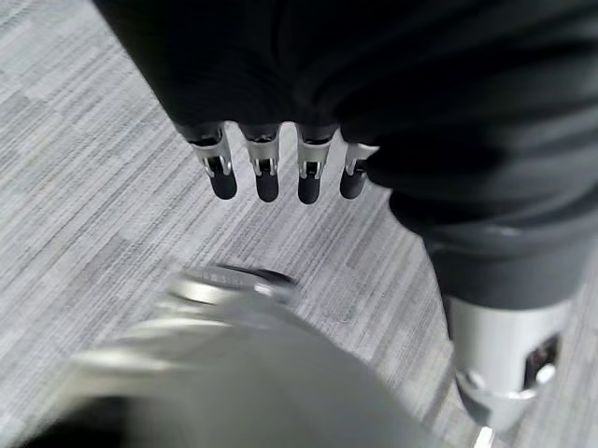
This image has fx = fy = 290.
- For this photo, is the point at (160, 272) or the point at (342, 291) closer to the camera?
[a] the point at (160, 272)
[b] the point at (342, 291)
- a
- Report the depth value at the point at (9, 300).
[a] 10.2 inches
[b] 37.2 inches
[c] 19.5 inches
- c
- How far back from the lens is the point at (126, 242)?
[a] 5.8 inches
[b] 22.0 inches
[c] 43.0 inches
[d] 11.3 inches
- b
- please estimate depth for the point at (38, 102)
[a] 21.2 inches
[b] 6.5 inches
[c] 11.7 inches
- a
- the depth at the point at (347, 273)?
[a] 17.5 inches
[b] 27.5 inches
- b
